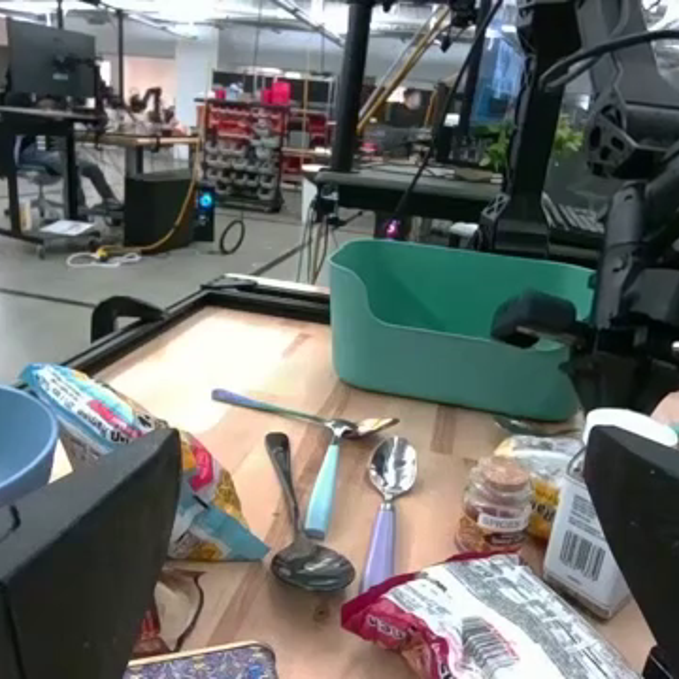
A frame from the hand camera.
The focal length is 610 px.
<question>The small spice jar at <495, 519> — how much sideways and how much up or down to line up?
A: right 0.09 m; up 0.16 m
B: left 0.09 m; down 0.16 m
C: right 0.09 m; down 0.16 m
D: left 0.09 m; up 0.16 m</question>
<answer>C: right 0.09 m; down 0.16 m</answer>
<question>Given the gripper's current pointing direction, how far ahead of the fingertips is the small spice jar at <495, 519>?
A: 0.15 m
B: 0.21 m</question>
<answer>B: 0.21 m</answer>
